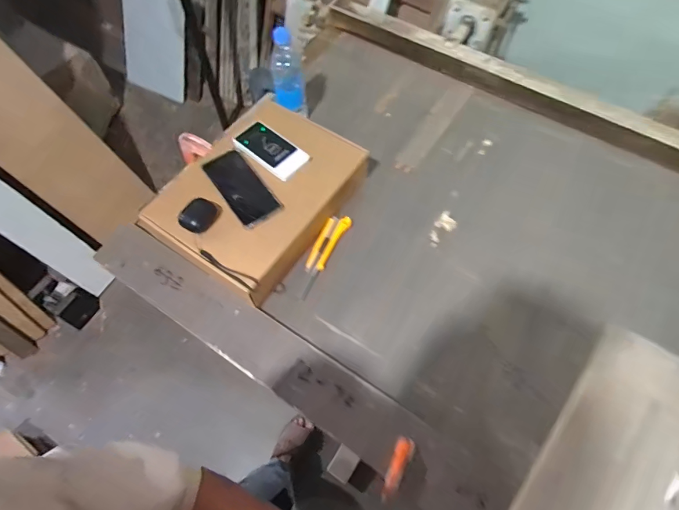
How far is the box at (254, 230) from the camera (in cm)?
75.1
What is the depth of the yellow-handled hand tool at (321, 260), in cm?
74.8
